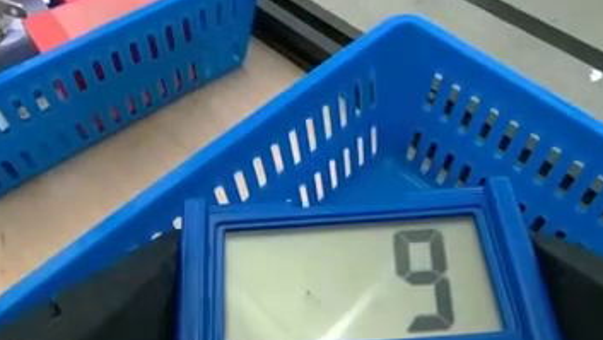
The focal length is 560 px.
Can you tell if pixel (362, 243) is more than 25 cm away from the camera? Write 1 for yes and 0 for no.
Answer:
0
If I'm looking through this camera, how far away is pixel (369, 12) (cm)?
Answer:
157.4 cm, roughly.
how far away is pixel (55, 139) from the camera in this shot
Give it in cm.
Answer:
Roughly 20.0 cm from the viewpoint.
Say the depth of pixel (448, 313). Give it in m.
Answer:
Estimated at 0.092 m.
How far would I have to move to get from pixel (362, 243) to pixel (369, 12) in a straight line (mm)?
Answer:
My estimate is 1557 mm.
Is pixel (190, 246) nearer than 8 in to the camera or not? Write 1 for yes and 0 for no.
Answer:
1
